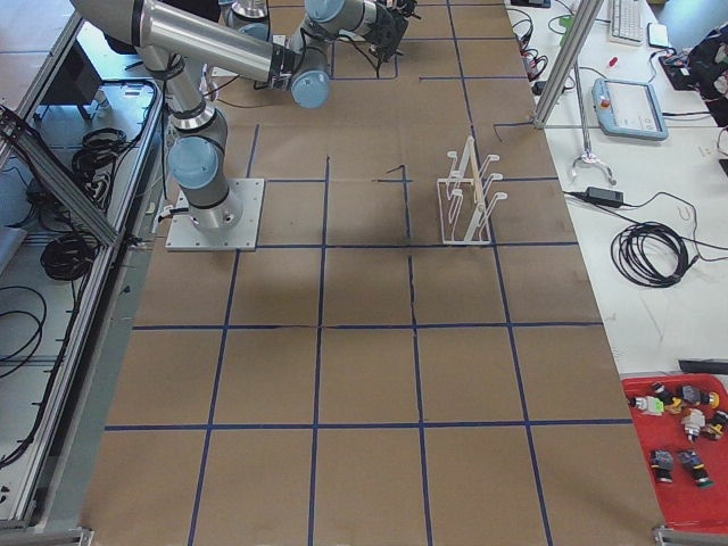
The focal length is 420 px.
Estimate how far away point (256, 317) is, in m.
1.077
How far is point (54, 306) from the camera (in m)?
1.817
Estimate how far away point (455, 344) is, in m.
1.036
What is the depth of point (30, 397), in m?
1.627
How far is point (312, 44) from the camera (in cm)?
88.2
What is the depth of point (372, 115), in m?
1.445
